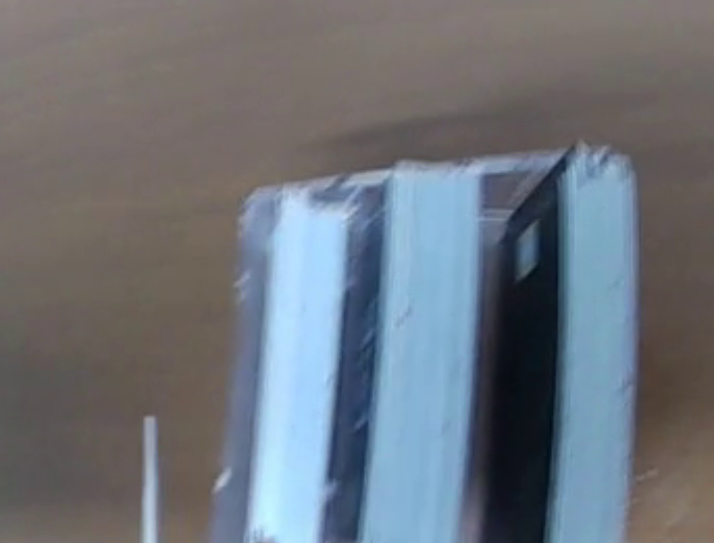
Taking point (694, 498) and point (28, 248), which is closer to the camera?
point (694, 498)

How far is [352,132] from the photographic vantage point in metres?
0.285

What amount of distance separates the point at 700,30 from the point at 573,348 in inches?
5.74

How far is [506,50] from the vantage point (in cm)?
27.4

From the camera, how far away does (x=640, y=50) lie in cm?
25.9

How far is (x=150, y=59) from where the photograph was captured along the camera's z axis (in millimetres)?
325

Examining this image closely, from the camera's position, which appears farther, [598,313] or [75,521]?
[75,521]

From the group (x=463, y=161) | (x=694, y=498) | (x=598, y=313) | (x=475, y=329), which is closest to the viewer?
(x=598, y=313)

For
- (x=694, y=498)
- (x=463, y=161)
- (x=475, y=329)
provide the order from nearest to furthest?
1. (x=475, y=329)
2. (x=694, y=498)
3. (x=463, y=161)

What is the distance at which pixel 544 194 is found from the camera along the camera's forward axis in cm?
18.3

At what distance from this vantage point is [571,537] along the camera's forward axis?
155 millimetres

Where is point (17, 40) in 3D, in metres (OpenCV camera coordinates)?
(-0.143, -0.107, 0.357)

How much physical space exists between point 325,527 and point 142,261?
0.140 meters

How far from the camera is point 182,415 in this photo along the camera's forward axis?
0.916 feet

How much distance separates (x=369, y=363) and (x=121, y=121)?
173 mm

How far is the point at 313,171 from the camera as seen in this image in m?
0.286

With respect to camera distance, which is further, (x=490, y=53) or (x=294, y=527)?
(x=490, y=53)

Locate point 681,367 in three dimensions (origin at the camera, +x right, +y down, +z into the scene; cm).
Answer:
(9.1, 2.2, 23.0)

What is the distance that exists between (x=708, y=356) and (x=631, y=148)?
6.4 centimetres

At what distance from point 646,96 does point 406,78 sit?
0.078 meters

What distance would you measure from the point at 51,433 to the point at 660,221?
21.7cm

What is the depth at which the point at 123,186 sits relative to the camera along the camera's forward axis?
31.2 centimetres

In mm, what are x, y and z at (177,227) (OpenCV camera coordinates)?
(-61, -15, 299)
